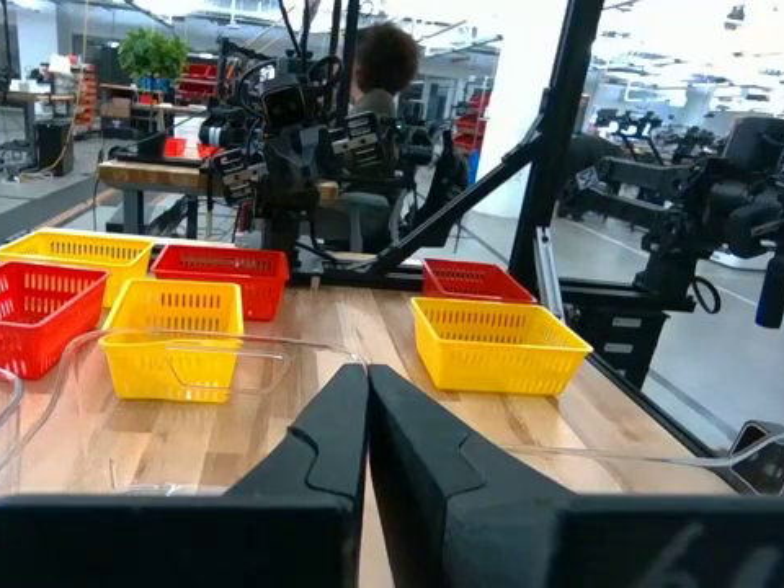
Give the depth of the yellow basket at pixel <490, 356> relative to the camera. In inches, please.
Roughly 19.7 inches from the viewpoint.
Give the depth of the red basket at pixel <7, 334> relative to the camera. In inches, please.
Roughly 16.8 inches from the viewpoint.
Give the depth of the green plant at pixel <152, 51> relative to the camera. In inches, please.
Roughly 68.7 inches from the viewpoint.
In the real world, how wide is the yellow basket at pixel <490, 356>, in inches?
Somewhere near 6.4 inches.
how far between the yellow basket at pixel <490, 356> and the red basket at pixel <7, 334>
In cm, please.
About 42.3 centimetres apart.
